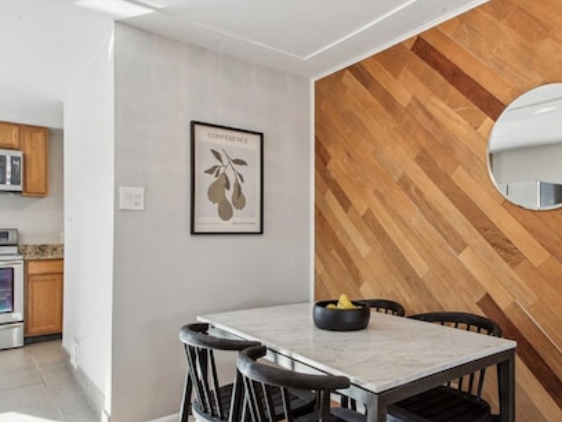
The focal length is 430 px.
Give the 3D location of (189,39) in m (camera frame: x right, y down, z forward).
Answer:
(-0.55, -1.07, 2.83)

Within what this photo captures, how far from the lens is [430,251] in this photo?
235 cm

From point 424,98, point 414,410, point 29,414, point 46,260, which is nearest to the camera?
point 414,410

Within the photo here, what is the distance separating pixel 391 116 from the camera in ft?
8.72

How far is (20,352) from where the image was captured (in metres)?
4.54

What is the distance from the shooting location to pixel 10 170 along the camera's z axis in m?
4.87

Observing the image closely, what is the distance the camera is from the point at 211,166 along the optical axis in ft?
9.62

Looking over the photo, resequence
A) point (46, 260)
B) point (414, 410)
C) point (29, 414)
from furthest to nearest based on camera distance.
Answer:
1. point (46, 260)
2. point (29, 414)
3. point (414, 410)

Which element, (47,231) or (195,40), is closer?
(195,40)

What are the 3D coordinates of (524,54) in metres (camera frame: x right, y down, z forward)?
(1.16, -0.75, 1.92)

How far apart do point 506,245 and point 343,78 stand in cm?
171

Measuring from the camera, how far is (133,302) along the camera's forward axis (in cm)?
263

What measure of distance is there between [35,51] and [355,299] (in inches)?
106

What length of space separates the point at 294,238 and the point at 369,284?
743 millimetres

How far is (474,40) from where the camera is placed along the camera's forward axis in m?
2.15

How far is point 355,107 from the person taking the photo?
2951 mm

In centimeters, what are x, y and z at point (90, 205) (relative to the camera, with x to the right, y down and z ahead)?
(-126, -3, 312)

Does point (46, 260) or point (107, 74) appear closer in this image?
point (107, 74)

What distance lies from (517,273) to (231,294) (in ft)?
6.01

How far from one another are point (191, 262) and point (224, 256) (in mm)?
231

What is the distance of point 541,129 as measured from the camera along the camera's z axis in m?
1.83

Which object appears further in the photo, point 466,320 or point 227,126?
point 227,126

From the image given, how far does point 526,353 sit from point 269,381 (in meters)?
1.34
